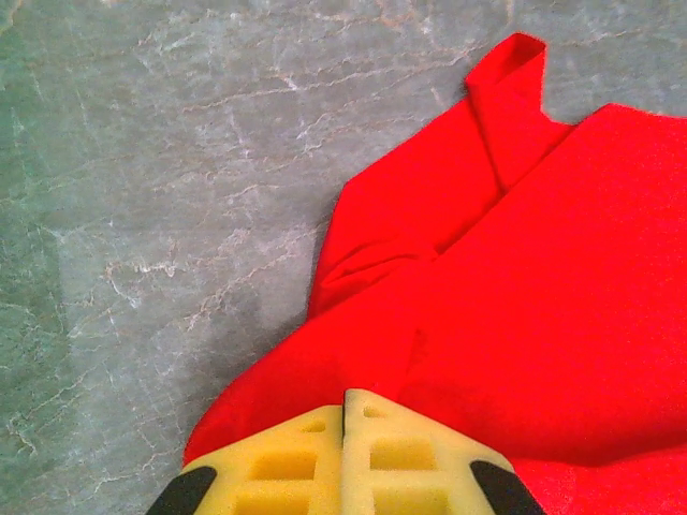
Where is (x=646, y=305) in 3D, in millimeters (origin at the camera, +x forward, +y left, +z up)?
(301, -222, -34)

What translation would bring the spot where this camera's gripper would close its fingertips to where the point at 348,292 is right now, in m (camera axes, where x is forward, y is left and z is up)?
(0.147, -0.004, 0.015)

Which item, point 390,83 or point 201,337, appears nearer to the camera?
point 201,337

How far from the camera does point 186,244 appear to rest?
0.24 metres

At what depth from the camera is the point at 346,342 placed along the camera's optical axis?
0.23 meters

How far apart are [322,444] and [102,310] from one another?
19.8 centimetres

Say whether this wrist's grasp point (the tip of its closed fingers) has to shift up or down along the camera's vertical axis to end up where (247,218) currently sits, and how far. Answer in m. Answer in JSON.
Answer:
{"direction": "up", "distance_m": 0.059}

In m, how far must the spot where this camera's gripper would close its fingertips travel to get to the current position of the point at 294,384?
0.12

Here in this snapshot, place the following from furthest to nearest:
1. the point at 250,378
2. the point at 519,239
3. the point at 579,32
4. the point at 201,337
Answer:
the point at 579,32
the point at 519,239
the point at 201,337
the point at 250,378

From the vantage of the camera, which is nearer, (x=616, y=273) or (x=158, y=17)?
(x=158, y=17)

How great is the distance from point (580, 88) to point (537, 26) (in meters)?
0.06

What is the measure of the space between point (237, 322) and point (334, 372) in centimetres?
6.6

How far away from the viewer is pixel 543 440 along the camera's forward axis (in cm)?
25.5

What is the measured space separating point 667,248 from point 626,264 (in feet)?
0.13

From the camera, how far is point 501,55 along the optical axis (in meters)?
0.30

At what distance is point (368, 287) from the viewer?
0.24m

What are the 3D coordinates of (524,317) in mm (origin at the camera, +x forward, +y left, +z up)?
(276, -122, -38)

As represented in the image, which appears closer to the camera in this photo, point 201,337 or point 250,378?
point 250,378

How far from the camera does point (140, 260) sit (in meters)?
0.23

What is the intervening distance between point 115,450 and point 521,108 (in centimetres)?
32.9

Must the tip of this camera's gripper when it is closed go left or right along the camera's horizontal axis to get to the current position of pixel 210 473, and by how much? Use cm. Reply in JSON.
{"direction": "left", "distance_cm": 2.0}

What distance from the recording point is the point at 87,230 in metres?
0.23

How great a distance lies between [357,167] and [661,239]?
23.3 centimetres

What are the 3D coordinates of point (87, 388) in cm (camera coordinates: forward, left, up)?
(22.2, 13.3, -6.9)

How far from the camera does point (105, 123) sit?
0.785 ft

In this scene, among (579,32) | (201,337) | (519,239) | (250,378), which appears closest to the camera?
(250,378)

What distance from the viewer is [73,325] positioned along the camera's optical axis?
0.22 meters
